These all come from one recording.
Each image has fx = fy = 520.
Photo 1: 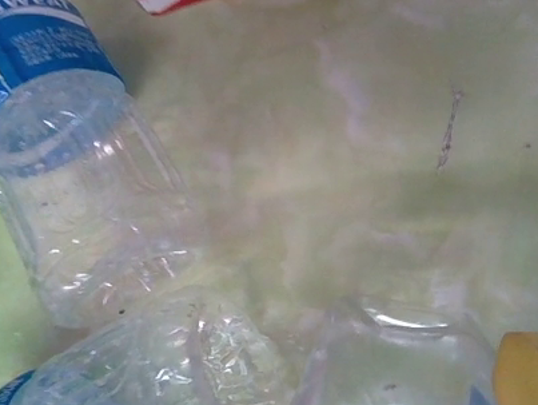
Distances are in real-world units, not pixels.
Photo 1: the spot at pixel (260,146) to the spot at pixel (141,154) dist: 4.8 cm
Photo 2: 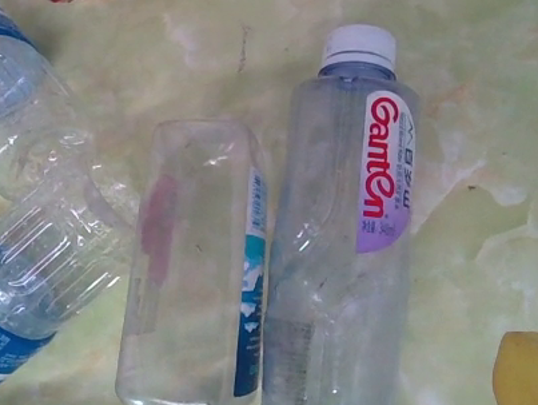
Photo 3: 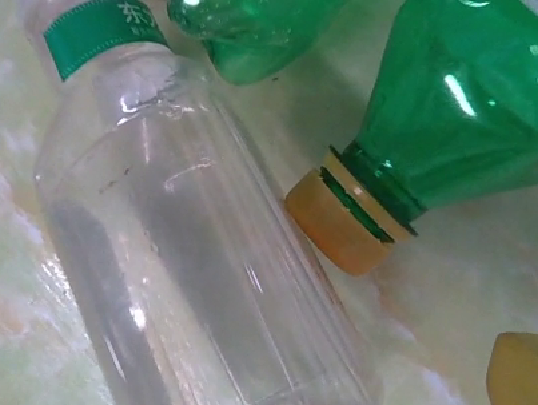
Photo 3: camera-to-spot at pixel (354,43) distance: 17.0 cm
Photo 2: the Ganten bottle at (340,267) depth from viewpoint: 19.5 cm
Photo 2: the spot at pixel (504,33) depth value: 24.8 cm
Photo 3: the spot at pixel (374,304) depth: 16.9 cm
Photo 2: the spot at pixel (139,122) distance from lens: 28.7 cm
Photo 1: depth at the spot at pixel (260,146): 20.2 cm
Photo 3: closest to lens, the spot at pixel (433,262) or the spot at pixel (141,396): the spot at pixel (141,396)
